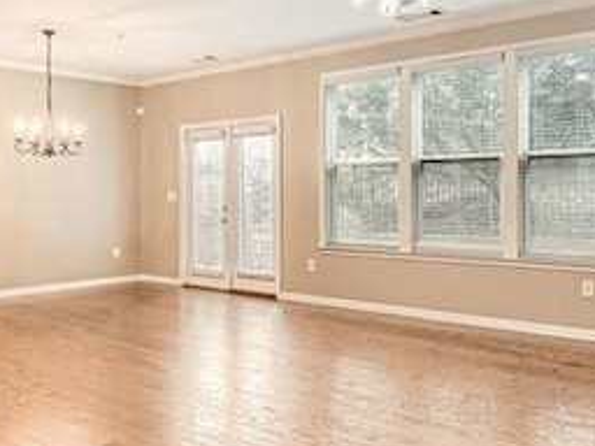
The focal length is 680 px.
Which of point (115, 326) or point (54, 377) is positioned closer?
point (54, 377)

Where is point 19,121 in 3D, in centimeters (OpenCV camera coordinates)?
(-277, -102, 686)

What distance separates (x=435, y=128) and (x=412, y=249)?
1172 mm

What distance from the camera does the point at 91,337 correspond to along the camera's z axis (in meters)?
5.71

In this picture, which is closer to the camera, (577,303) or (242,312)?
(577,303)

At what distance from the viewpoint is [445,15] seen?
19.4ft

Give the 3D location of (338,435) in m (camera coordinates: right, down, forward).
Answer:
(0.21, 1.05, 3.45)

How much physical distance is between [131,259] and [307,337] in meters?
4.27

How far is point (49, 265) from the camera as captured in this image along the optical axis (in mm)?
8353

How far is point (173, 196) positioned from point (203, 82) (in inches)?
60.8

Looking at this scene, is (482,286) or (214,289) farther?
(214,289)

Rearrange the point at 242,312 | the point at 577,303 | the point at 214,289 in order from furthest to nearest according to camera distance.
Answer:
the point at 214,289
the point at 242,312
the point at 577,303

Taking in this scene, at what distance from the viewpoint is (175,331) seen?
602 cm

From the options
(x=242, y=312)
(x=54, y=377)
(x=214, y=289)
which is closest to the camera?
(x=54, y=377)

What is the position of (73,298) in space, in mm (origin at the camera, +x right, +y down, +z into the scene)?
(-2542, 846, 7865)

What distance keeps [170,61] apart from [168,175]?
165 cm

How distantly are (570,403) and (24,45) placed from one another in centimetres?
607

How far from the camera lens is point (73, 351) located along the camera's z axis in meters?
5.23

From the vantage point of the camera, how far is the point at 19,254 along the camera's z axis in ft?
26.4

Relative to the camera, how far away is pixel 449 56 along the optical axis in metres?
6.15

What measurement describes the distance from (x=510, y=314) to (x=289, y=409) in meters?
2.78

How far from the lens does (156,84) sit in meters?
9.07

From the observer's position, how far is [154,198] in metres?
9.19
